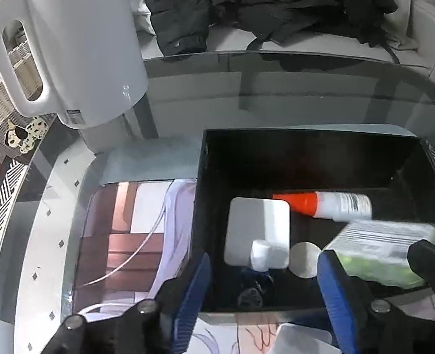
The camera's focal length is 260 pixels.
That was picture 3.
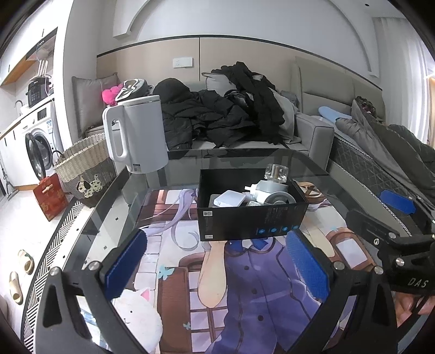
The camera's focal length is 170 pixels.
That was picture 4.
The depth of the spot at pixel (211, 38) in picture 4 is 41.5 inches.
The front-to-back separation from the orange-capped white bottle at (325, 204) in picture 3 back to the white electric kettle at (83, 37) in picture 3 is 1.8 inches.
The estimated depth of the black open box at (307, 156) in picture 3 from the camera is 7.2 inches.
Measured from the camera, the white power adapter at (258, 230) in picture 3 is 6.9 inches away.
